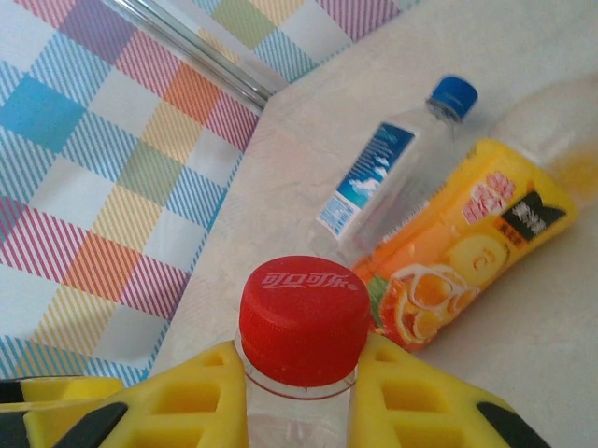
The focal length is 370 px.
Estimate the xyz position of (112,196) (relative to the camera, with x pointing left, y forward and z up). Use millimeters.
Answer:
(296, 594, 47)

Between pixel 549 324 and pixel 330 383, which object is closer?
pixel 330 383

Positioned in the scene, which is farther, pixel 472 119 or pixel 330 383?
pixel 472 119

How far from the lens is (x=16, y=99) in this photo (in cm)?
52.6

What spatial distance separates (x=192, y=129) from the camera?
2.229 ft

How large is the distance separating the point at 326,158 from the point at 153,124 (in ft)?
1.20

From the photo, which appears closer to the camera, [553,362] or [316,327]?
[316,327]

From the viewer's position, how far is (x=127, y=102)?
2.021ft

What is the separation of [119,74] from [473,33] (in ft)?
1.78

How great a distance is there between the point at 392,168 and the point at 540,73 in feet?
0.41

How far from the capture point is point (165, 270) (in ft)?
2.09

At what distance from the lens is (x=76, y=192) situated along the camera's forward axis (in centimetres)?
56.4

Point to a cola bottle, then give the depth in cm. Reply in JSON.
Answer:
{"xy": [304, 322], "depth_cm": 7.3}

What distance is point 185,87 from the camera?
26.63 inches

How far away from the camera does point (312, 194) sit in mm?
419

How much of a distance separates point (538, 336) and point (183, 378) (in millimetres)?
186

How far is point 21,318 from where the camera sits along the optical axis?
51.6 centimetres

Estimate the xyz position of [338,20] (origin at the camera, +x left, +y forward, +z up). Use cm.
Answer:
(-6.4, 52.7, 29.7)
